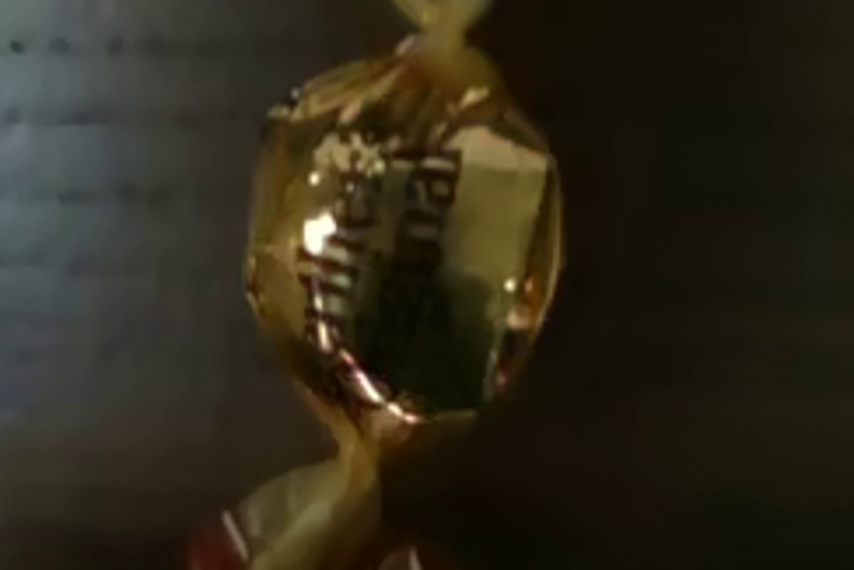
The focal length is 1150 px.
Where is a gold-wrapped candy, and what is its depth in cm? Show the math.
Position in the image: (407, 176)
Endpoints: (255, 219), (558, 272)
Size in pixels = sqrt((558 - 255)**2 + (272 - 219)**2) = 308 px
Real size ~ 2.0 cm
Depth = focal length * real size / size in pixels = 1150 * 2.0 / 308 = 7.5 cm
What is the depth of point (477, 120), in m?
0.073
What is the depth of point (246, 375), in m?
0.092
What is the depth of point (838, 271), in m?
0.089
